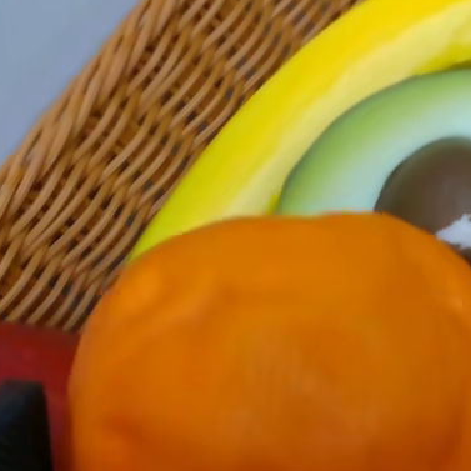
How far to the side of the end effector does the tan basket at pixel (30, 252) lie, in mm?

left 68 mm

How far ahead of the fingertips, along the gripper's axis, is the tan basket at pixel (30, 252), in mm?

about 84 mm

